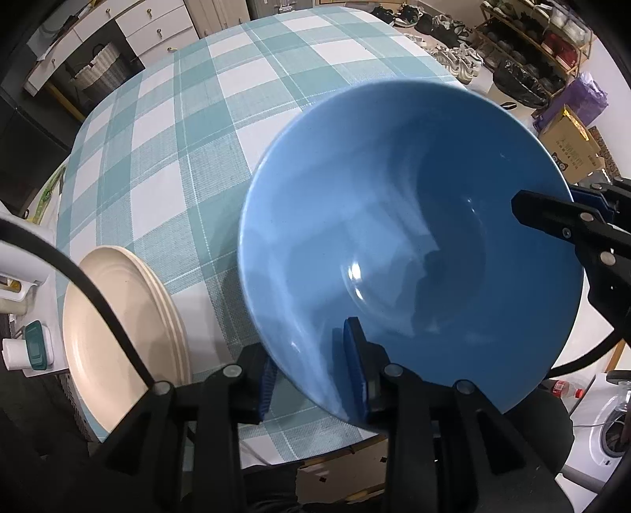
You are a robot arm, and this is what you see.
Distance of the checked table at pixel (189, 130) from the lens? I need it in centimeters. 23.7 cm.
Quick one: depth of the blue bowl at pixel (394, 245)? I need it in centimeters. Looks like 16.2 cm.
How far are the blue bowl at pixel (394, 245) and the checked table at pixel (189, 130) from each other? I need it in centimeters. I'd say 26.7 cm.
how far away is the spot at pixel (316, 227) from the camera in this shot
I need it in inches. About 5.5 in from the camera.
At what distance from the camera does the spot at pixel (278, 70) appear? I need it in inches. 10.0 in or so.
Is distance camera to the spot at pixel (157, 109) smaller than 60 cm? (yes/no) yes
